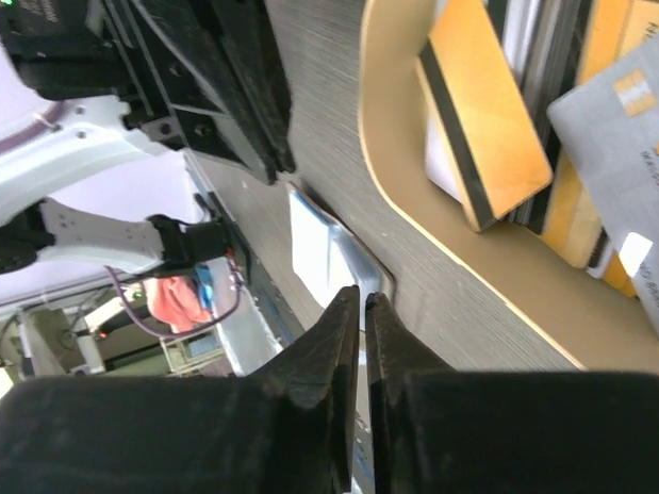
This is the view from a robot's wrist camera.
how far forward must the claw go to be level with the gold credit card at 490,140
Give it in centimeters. 6 cm
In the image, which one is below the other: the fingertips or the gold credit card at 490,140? The fingertips
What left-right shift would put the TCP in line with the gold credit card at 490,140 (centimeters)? Right 5 cm
